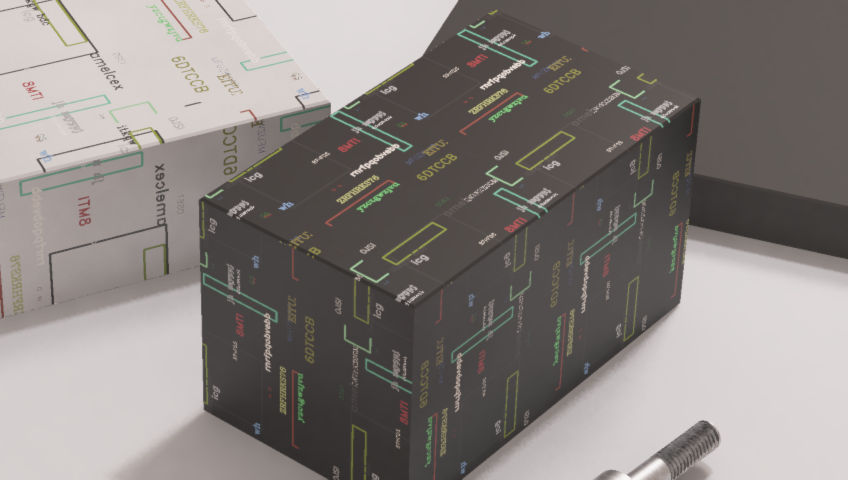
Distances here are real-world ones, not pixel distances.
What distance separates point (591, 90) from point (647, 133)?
0.028 m

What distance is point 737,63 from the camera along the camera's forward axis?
1.005 meters

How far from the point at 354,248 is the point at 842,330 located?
7.55 inches

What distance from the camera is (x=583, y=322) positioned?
872 millimetres

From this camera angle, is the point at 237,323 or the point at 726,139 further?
the point at 726,139

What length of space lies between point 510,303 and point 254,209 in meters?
0.080

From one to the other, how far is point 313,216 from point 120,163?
101 millimetres

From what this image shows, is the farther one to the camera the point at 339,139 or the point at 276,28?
the point at 276,28

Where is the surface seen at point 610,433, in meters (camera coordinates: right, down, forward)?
(0.057, 0.060, 0.869)

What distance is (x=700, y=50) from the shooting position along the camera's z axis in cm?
101.1

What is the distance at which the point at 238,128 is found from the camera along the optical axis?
908 mm

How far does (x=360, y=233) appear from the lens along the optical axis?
0.812 meters

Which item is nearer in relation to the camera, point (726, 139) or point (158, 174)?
point (158, 174)

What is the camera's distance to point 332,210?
821 mm

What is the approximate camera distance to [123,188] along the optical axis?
90.0 centimetres

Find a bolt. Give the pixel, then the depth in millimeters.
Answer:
(673, 455), 840 millimeters

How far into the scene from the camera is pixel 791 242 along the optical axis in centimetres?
94.9

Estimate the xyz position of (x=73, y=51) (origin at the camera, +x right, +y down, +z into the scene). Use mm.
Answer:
(-117, -63, 939)
